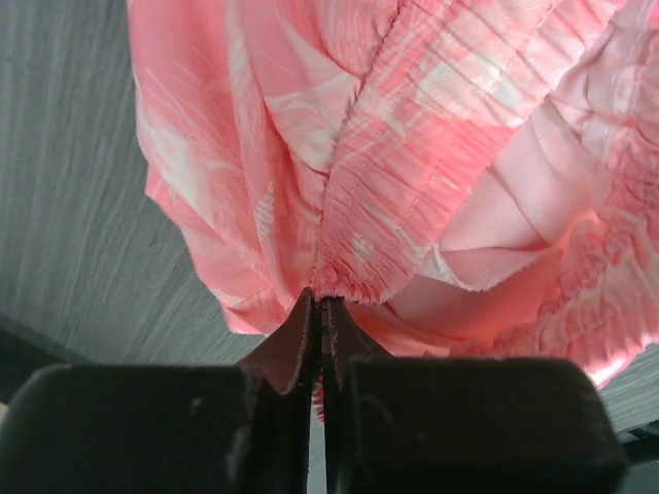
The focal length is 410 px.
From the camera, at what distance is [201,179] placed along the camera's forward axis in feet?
0.462

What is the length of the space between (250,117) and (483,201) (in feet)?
0.263

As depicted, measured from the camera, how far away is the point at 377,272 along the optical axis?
0.130 meters

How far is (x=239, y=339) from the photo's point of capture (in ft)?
0.757

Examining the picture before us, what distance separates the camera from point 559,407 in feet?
0.106

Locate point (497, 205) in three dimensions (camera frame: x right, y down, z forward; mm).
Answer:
(56, -15, 136)

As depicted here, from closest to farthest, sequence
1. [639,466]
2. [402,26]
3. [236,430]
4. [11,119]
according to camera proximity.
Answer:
[236,430] < [402,26] < [11,119] < [639,466]

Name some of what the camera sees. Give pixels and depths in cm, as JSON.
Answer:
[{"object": "shorts", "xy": [412, 153], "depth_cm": 10.9}]

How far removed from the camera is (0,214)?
216 millimetres

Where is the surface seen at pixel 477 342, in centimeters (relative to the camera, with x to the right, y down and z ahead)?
(5.8, 3.7, 16.0)

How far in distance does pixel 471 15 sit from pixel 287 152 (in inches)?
2.48

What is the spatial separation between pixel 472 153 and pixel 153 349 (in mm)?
230

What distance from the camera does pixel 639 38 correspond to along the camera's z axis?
10.0 cm

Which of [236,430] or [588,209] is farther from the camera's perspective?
[588,209]

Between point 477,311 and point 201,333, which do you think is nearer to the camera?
point 477,311

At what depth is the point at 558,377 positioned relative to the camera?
0.034 meters

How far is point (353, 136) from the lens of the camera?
11.3 cm

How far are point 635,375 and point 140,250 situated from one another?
0.245 metres
